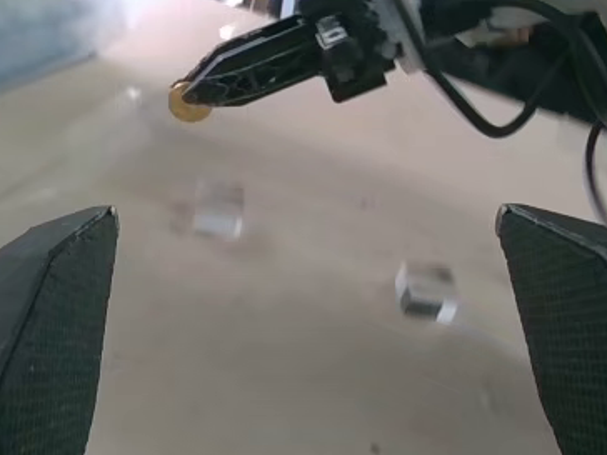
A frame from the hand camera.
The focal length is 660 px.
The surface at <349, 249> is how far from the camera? 40.8 cm
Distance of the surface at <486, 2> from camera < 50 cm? yes
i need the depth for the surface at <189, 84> 32.0 cm
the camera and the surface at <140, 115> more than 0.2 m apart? yes
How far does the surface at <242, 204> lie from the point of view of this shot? 39.7 cm
